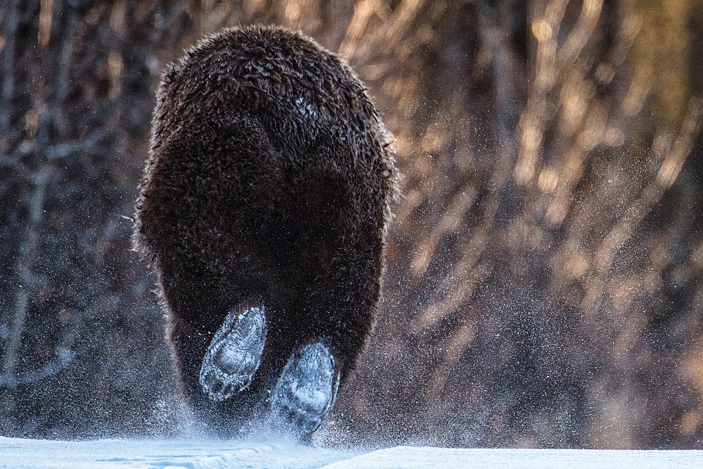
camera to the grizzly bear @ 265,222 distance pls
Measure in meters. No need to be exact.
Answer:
Roughly 2.01m.
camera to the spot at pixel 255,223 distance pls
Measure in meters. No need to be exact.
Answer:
Roughly 2.01m.
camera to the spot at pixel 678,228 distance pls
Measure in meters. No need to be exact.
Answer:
Roughly 2.50m.
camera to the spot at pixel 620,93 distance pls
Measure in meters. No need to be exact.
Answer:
Roughly 2.48m.
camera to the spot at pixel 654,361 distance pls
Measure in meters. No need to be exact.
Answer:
Roughly 2.51m.
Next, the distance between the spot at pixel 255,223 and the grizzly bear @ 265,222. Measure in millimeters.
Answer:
Just about 27mm.
